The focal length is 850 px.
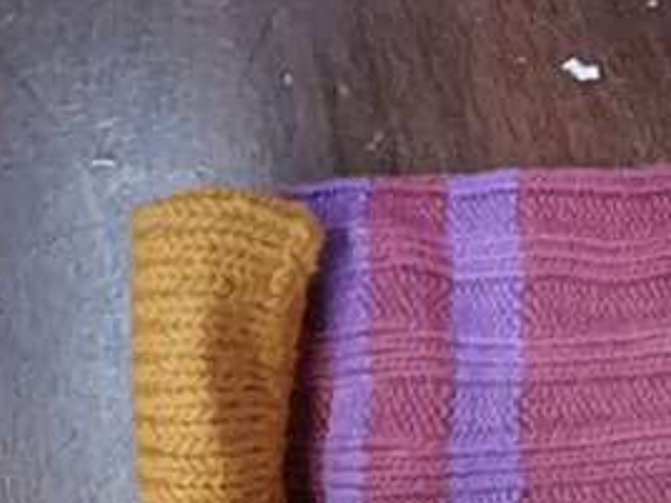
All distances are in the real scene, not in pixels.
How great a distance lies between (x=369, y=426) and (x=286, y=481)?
0.49 inches

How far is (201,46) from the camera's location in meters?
0.127

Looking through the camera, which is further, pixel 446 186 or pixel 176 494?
pixel 446 186

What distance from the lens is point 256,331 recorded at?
0.322 ft

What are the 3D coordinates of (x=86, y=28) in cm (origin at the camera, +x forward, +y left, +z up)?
(13.2, 4.1, 3.7)

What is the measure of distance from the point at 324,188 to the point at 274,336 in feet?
0.075

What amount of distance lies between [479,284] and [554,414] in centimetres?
1.9

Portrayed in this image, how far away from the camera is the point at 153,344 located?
3.70 inches

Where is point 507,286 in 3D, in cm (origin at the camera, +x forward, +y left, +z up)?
(10.7, -2.2, -0.5)

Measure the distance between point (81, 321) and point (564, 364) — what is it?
0.219 ft

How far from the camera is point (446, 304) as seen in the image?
10.7cm

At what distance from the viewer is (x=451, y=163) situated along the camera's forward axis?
0.114m

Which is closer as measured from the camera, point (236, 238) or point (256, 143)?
point (236, 238)

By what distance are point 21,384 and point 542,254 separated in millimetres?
75

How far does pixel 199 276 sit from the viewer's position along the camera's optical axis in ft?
0.308

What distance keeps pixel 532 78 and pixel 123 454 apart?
7.6 cm

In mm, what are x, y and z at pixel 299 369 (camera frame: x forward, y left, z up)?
(108, 4, -15)

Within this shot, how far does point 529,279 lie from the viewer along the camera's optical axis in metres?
0.106

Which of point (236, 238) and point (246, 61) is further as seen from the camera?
point (246, 61)

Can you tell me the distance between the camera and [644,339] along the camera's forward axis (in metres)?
0.101

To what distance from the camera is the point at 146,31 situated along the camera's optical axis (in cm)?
12.9
